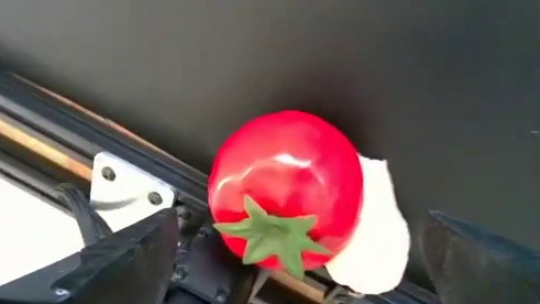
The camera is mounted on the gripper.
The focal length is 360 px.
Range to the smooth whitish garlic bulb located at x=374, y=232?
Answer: It's 6 inches away.
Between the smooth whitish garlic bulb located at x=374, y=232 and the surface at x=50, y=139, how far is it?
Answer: Roughly 8 inches.
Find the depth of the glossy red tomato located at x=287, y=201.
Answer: Its depth is about 5 inches.
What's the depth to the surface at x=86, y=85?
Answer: About 8 inches.
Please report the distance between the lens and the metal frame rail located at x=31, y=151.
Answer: About 9 inches from the camera.
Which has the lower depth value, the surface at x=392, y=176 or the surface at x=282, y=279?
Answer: The surface at x=392, y=176, by the look of it.
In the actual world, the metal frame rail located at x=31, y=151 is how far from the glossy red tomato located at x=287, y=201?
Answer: Just about 7 inches.
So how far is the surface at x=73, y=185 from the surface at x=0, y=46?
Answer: Best guess: 4 inches.
